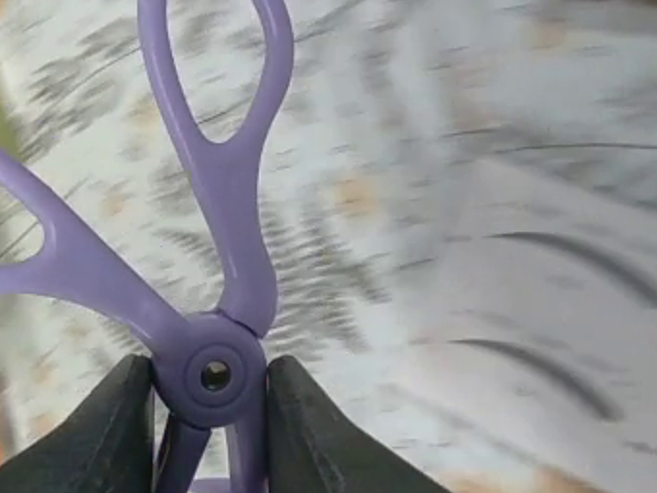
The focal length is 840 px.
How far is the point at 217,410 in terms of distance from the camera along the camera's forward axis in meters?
0.137

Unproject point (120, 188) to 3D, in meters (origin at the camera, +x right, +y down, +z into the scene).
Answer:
(-0.086, -0.024, 0.335)

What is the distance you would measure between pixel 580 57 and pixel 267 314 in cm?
15.1

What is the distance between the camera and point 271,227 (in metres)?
0.304

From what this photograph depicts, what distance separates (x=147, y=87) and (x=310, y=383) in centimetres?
22.7

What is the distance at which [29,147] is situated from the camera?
0.358 metres

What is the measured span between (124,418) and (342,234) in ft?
0.619

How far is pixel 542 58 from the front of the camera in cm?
25.7

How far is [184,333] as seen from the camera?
141 mm

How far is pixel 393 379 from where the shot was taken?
0.936ft

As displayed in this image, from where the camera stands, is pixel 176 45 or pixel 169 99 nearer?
pixel 169 99

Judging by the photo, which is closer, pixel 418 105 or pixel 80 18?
pixel 418 105

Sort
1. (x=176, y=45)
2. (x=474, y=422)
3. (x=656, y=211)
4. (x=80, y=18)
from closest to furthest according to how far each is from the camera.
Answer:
(x=656, y=211) → (x=474, y=422) → (x=176, y=45) → (x=80, y=18)

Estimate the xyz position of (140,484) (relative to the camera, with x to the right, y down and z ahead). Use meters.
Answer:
(-0.026, 0.033, 0.111)

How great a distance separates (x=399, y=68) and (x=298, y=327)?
3.77 inches

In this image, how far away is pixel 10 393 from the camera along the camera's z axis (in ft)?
1.224

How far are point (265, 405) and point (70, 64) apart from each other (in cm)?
25.4

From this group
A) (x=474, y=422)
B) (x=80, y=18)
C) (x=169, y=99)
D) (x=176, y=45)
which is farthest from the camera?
(x=80, y=18)

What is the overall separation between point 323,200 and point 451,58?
6.3cm

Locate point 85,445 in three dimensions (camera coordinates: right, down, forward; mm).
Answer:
(-29, 24, 96)

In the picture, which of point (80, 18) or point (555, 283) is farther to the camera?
point (80, 18)

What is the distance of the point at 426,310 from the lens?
278mm

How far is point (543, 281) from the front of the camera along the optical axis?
0.261m
